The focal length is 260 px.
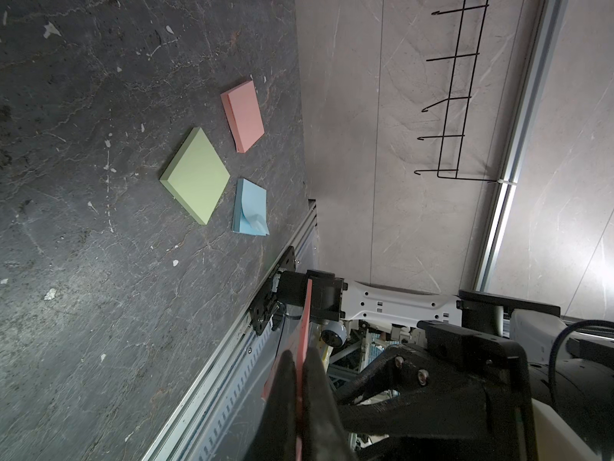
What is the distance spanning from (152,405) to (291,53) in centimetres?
59.9

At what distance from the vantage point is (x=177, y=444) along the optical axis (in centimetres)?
31.4

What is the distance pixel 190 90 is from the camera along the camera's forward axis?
0.279 metres

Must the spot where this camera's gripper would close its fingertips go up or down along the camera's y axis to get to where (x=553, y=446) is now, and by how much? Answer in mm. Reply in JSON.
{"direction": "down", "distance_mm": 33}

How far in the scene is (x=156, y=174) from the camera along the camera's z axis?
0.249 m

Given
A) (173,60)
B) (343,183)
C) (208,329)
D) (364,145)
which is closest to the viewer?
(173,60)

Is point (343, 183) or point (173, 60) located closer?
point (173, 60)

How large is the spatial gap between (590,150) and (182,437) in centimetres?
86.2

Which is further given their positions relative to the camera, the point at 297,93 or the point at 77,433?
the point at 297,93

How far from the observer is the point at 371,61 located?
58.9 centimetres

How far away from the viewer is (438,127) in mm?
606

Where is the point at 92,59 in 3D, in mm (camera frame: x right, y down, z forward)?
(-162, -121, 185)

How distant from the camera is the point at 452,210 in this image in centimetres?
68.4

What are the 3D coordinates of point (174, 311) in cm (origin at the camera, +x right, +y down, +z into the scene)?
(-15.0, 8.4, 28.9)

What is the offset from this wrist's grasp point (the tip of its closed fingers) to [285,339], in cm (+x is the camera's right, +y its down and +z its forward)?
(-5.0, 19.8, 53.4)

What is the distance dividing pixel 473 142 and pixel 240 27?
544mm

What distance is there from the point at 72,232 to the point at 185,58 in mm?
198

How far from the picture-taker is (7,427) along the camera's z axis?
16.4 centimetres

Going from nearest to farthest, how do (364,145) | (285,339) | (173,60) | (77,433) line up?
(77,433)
(173,60)
(285,339)
(364,145)

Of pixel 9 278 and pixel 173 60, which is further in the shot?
pixel 173 60

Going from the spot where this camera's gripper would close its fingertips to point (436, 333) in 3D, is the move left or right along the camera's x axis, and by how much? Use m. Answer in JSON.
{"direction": "right", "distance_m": 0.077}

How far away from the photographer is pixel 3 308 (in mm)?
155

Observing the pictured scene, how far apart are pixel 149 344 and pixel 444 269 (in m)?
0.756

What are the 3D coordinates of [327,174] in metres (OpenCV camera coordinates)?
(0.058, -0.154, 0.748)

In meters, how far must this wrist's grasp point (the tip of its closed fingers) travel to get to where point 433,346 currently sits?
0.094

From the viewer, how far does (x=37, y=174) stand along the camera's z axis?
163 millimetres

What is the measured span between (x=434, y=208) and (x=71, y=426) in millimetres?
747
